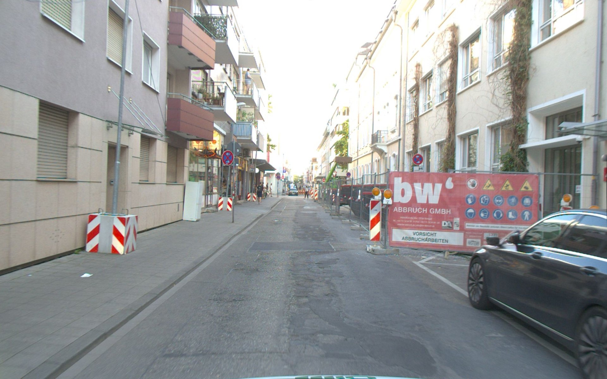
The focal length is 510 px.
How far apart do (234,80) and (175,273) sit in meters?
27.5

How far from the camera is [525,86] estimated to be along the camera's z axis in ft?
52.4

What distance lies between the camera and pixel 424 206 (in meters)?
12.3

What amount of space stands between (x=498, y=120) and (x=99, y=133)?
44.6ft

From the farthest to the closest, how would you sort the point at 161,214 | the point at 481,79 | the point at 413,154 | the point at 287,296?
the point at 413,154
the point at 481,79
the point at 161,214
the point at 287,296

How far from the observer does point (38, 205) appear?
28.9 feet

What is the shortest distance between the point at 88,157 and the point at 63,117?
0.99 m

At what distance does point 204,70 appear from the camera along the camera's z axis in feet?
67.6

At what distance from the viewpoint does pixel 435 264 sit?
11.3 metres

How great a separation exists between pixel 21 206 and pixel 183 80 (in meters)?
13.1

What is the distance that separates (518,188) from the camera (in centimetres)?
1172

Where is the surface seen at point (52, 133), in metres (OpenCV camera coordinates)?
(-4.86, -0.97, 9.70)

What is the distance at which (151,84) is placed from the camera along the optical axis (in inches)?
634

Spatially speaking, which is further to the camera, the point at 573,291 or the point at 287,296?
the point at 287,296

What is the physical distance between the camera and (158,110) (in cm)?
1608

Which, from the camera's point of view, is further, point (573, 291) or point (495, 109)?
point (495, 109)

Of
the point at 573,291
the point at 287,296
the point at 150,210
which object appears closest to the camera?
the point at 573,291

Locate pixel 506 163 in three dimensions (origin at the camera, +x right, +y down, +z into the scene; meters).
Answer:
(6.25, -0.70, 16.15)

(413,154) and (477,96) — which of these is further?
(413,154)

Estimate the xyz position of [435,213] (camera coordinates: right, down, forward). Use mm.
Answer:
(3052, 629, 12266)

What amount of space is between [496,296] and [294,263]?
16.7 feet

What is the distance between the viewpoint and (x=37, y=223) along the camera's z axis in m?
8.79

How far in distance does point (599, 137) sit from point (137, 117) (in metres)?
11.7
